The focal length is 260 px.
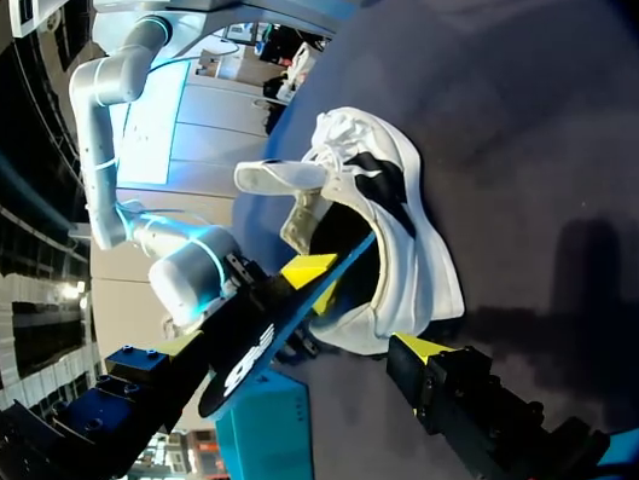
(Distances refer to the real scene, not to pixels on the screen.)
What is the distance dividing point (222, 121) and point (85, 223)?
563.5 cm

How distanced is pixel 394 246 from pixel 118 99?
57.7cm

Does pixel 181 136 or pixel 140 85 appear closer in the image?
pixel 140 85

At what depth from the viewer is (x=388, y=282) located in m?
0.17

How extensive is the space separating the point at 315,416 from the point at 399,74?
0.54 meters

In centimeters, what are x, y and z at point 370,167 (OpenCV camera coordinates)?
(4.5, -6.4, 21.7)

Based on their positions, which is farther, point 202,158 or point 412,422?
point 202,158

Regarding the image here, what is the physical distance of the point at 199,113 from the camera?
7.331 feet

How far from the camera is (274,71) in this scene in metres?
2.59

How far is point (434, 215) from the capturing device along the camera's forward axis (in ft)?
0.74

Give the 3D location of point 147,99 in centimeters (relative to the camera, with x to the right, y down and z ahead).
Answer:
(-130.8, -110.6, 143.2)

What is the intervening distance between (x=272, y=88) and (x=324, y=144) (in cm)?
268.3

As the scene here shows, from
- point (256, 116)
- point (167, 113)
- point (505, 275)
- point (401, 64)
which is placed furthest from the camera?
point (256, 116)

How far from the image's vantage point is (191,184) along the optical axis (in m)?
2.06

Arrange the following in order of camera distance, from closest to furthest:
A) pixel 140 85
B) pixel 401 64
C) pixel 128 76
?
pixel 401 64, pixel 128 76, pixel 140 85

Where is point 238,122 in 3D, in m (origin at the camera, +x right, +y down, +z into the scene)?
(-0.856, -1.276, 2.462)

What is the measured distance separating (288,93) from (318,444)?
2.72 metres

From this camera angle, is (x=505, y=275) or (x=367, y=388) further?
(x=367, y=388)

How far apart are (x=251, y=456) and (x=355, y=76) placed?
0.65 m

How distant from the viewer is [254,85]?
2697 millimetres

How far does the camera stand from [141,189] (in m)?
1.81

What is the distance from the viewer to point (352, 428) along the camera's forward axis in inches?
11.30

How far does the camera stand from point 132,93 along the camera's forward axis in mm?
356
